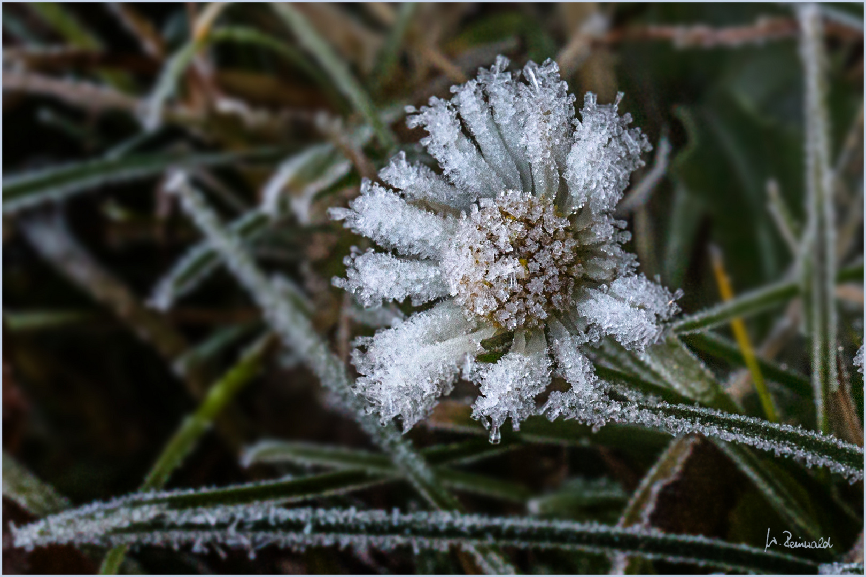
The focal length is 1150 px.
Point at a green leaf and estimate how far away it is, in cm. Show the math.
Pixel: (388, 467)
Opposite edges: (248, 449), (528, 493)
Span in the image = √((528 − 248)² + (493 − 449)²) = 283 px
Actual span ≈ 1.9 cm
Distance = focal length × actual span / span in the image = 1150 × 1.9 / 283 = 7.7 cm
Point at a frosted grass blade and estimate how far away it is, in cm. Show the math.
Pixel: (752, 302)
Opposite edges: (673, 328), (861, 267)
Span in the image = √((861 − 673)² + (328 − 267)²) = 198 px
Actual span ≈ 1.3 cm
Distance = focal length × actual span / span in the image = 1150 × 1.3 / 198 = 7.6 cm
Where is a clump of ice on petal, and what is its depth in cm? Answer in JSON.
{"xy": [416, 361], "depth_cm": 5.8}
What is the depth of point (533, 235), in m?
0.058
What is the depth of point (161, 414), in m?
0.100
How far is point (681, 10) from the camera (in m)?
0.101
